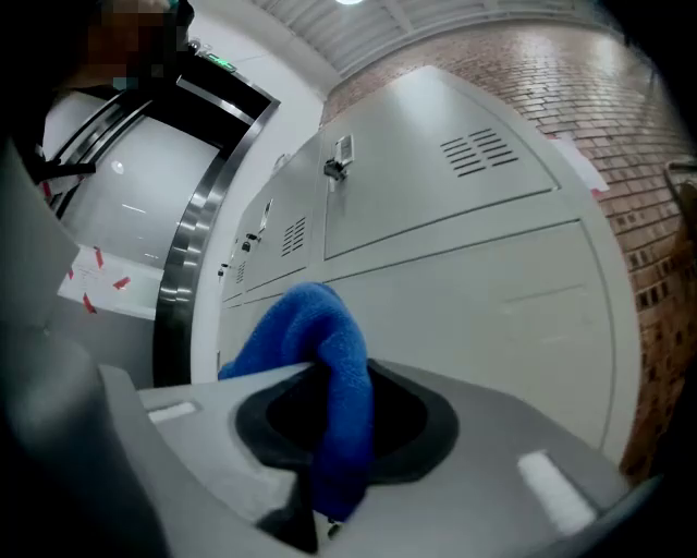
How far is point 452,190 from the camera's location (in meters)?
0.132

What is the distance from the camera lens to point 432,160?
0.151m

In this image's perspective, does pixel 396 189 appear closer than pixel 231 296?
Yes

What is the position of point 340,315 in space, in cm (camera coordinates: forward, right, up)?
(9.4, -0.5, -2.1)

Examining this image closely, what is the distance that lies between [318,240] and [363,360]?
0.188 metres

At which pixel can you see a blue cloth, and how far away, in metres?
(333, 359), 0.084 metres

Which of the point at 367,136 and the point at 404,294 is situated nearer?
the point at 404,294

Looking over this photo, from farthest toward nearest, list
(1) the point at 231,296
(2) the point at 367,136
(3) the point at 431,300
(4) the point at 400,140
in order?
(1) the point at 231,296 > (2) the point at 367,136 > (4) the point at 400,140 > (3) the point at 431,300

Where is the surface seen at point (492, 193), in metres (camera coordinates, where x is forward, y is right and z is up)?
(0.107, 0.125, 0.075)

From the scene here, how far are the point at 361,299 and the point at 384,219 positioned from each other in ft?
0.295

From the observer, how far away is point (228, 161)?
0.698 metres

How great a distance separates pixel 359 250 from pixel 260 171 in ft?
3.438

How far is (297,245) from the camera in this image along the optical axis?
26.9 centimetres

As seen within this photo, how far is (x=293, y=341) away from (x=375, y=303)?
0.087 m

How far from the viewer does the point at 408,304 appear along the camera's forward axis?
13.4 centimetres

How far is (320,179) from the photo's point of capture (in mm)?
286

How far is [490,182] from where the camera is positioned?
109 mm

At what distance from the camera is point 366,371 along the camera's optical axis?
8.6cm
